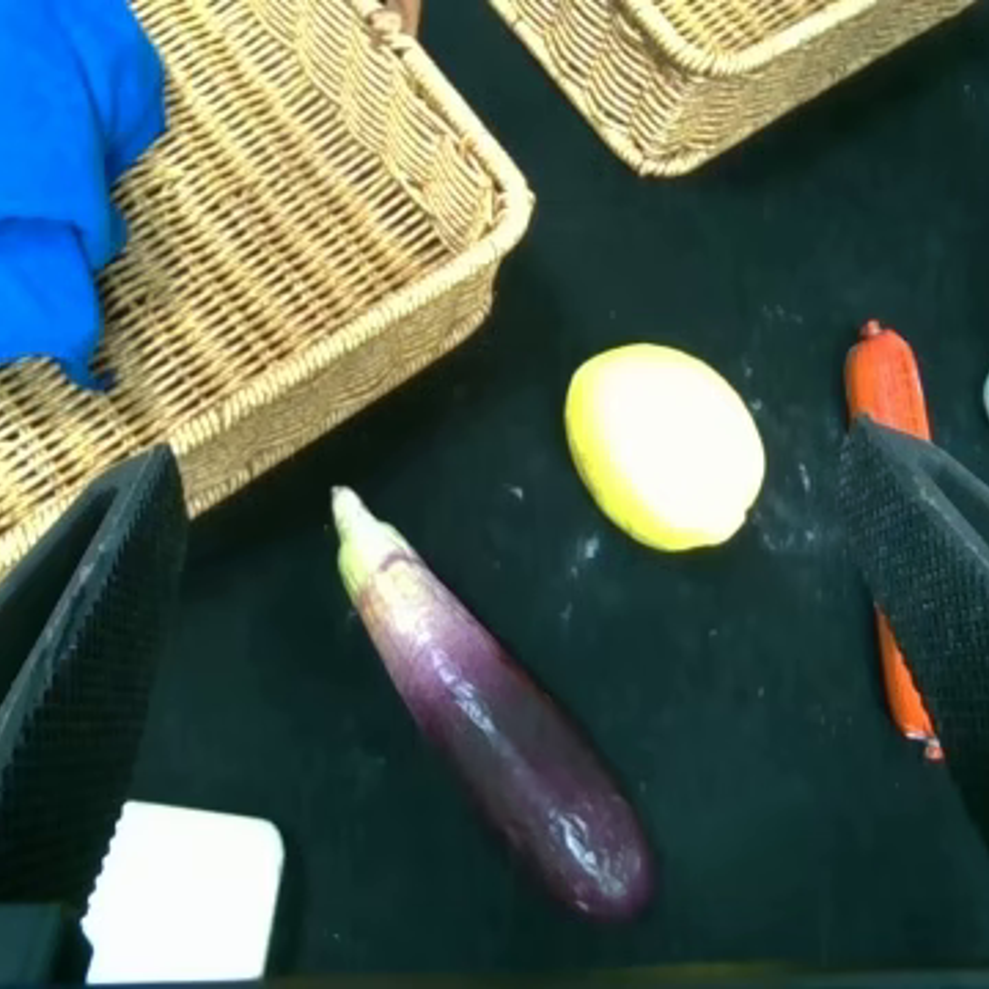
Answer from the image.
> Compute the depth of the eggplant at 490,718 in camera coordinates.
I'd estimate 28.7 cm.
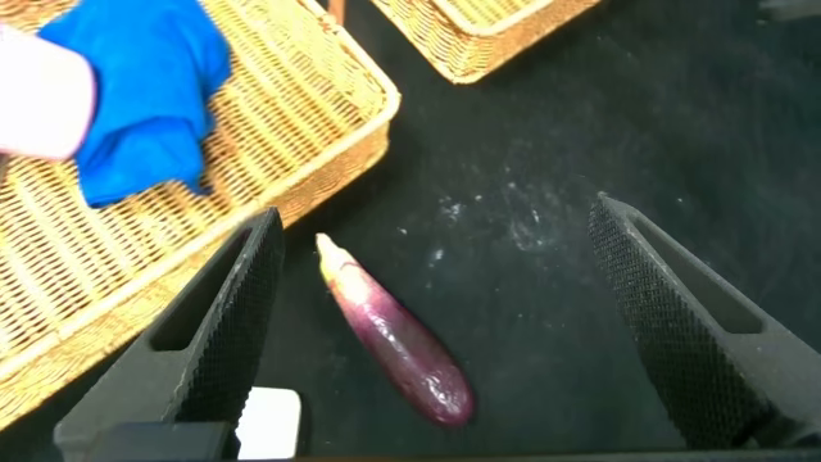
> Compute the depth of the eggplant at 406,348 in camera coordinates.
I'd estimate 28.6 cm.
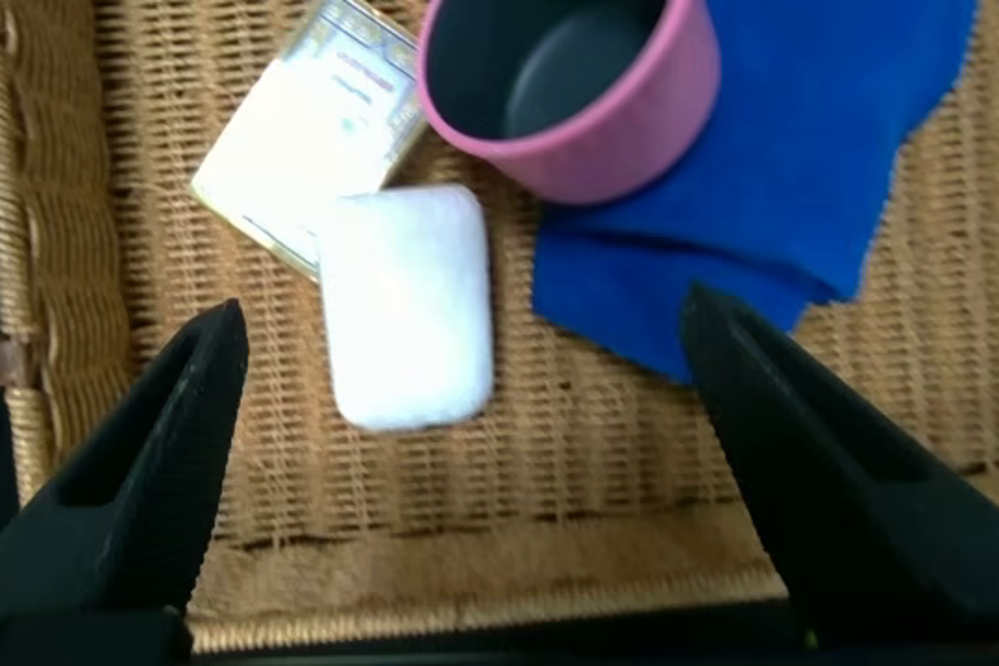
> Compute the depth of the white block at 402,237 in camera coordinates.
I'd estimate 21.0 cm.
